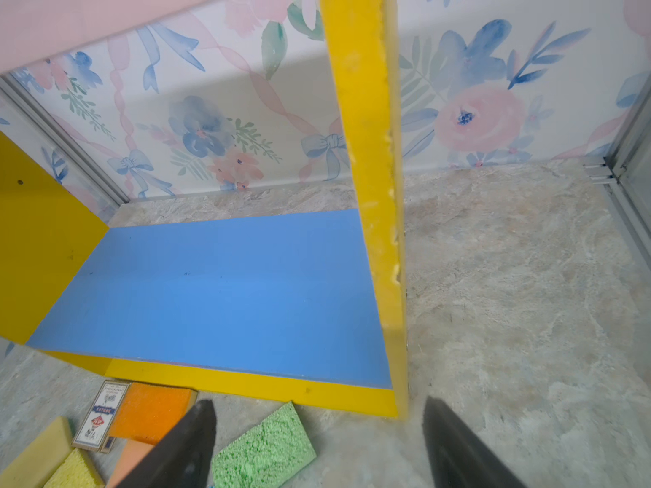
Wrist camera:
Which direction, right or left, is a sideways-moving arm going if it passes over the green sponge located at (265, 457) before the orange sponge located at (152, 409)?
Left
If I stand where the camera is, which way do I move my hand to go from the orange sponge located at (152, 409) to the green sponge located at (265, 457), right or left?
Right
